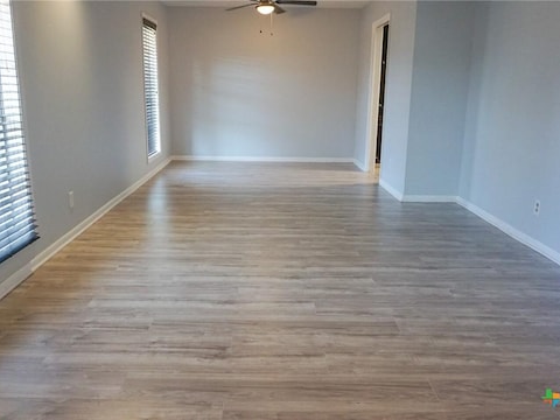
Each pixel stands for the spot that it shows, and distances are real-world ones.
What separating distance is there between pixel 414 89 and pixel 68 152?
345cm

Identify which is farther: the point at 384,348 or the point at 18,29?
the point at 18,29

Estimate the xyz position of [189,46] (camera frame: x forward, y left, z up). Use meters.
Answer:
(8.14, 1.51, 2.72)

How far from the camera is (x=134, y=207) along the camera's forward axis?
5122 mm

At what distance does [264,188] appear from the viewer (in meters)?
6.24

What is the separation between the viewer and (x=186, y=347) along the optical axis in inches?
93.3

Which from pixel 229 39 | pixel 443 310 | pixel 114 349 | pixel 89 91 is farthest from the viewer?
pixel 229 39

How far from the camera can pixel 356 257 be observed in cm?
370

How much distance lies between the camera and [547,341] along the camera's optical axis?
8.22ft

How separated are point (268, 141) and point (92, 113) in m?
4.40

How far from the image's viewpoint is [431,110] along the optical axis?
5.24 metres

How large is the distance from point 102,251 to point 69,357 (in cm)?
157

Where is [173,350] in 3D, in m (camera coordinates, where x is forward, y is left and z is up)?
(2.33, 0.51, -0.67)

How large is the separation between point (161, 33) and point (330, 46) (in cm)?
273

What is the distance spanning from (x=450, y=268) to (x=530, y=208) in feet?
3.59

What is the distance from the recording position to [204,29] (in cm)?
807

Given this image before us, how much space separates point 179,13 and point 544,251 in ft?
21.5

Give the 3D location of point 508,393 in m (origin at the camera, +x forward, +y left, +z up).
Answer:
(2.07, -0.94, -0.76)

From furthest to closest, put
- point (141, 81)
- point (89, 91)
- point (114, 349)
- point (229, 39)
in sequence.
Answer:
point (229, 39) > point (141, 81) > point (89, 91) > point (114, 349)

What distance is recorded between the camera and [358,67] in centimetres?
817

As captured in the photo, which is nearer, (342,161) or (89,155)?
(89,155)

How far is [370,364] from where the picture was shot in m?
2.26

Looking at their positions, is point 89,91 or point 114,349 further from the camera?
point 89,91
